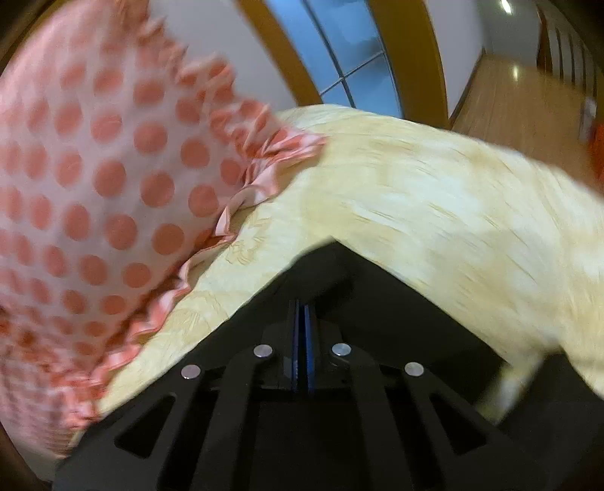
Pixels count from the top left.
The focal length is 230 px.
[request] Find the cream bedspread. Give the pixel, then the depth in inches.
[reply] column 434, row 196, 5.0 inches
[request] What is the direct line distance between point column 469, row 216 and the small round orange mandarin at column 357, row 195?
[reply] I can't find the small round orange mandarin in this picture.
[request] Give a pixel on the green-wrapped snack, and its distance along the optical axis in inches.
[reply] I don't see the green-wrapped snack anywhere in the frame.
